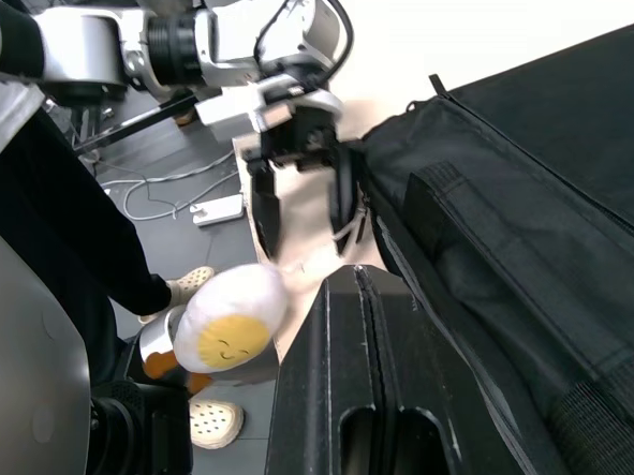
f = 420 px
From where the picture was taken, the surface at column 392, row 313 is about 73 mm away.
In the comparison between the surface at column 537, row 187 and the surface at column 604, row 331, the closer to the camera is the surface at column 604, row 331.
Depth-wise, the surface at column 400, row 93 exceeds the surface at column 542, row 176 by 150 mm.
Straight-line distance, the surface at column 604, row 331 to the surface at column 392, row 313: 153 mm.
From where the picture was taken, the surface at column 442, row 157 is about 282 mm away.
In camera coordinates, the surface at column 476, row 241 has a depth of 223 mm.
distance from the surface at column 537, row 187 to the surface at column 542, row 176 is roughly 8 mm
